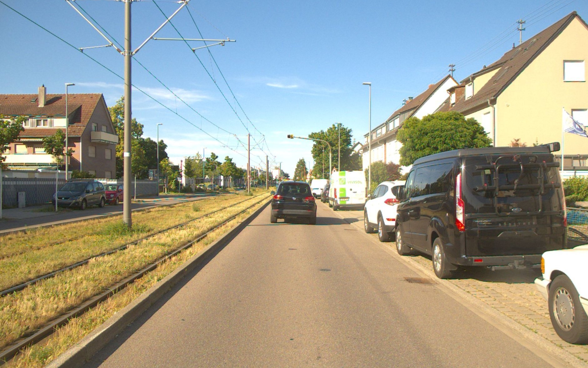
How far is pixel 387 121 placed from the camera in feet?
214

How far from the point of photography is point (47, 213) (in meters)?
28.2

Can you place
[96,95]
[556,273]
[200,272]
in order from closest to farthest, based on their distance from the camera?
[556,273], [200,272], [96,95]

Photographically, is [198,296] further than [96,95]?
No

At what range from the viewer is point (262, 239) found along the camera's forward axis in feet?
47.3

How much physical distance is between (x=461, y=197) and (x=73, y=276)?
6415 mm

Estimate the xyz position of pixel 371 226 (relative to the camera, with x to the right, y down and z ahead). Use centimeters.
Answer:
(259, 135, 1677)

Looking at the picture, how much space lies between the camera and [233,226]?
17.7 meters

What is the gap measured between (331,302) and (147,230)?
10907mm

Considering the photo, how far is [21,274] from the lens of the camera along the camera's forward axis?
8692 millimetres

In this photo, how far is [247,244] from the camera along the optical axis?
1305cm

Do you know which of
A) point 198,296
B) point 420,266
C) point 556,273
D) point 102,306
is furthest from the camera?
point 420,266

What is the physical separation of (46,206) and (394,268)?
25217 millimetres

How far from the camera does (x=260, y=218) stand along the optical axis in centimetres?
2228

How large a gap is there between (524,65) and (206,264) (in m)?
25.9

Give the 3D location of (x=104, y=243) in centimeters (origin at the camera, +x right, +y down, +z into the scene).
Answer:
(-482, 145, 1293)

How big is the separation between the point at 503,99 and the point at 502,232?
24.5 metres

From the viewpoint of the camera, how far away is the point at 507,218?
718 cm

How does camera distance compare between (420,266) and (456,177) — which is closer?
(456,177)

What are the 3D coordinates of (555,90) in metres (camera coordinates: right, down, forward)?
(15.28, -5.17, 29.34)

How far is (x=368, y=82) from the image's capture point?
3811 cm

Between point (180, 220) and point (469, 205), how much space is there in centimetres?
1546
